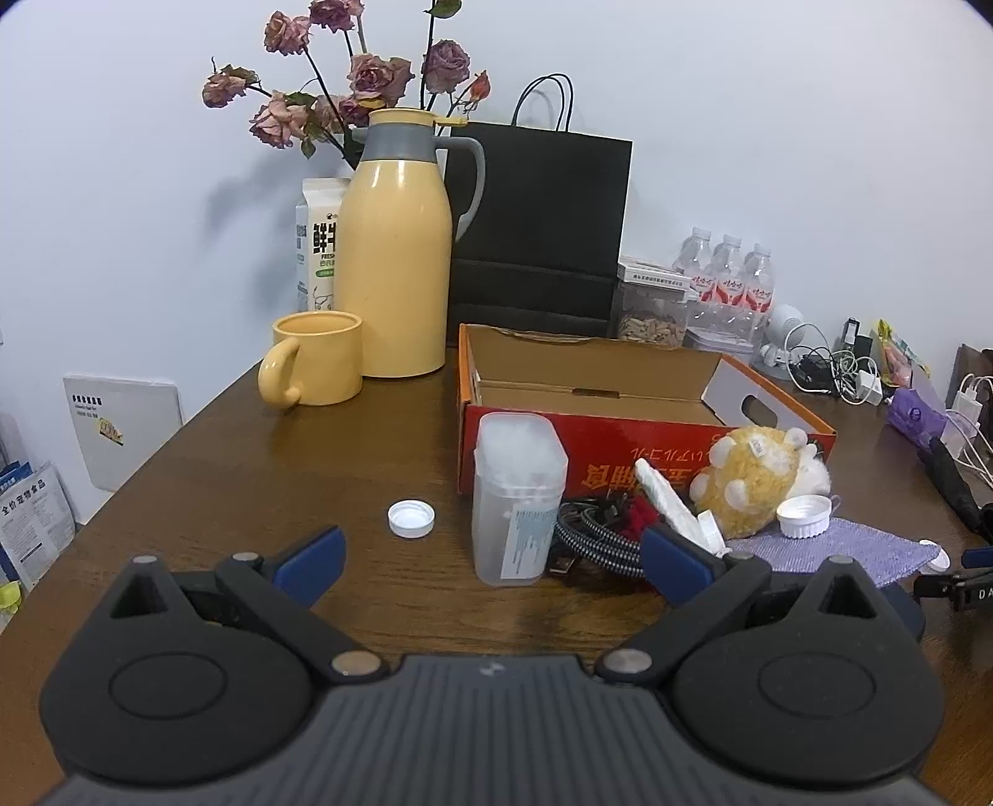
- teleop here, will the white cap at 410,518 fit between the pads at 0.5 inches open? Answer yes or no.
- No.
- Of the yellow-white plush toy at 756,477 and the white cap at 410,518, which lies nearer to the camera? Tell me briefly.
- Should be the yellow-white plush toy.
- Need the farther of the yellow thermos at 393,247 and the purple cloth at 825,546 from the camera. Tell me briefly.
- Farther: the yellow thermos
